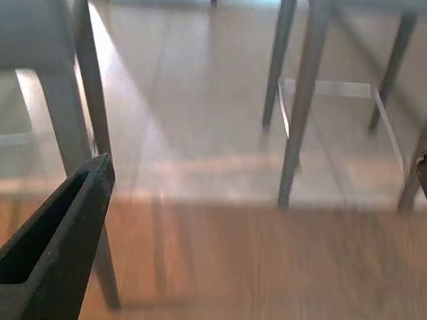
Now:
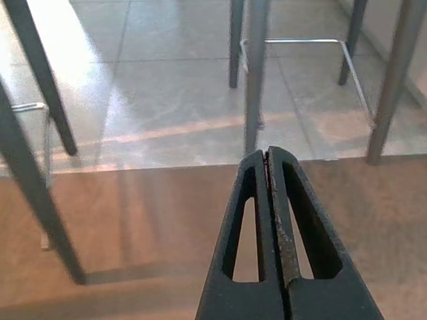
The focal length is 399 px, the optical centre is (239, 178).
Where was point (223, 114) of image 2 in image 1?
[255, 151]
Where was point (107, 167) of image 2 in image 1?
[142, 193]
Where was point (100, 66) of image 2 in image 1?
[136, 95]
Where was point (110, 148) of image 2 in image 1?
[145, 175]
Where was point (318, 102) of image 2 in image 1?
[348, 147]
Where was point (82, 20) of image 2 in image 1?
[121, 49]
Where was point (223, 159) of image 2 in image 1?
[256, 195]
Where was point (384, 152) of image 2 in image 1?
[415, 203]
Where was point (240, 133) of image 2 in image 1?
[276, 170]
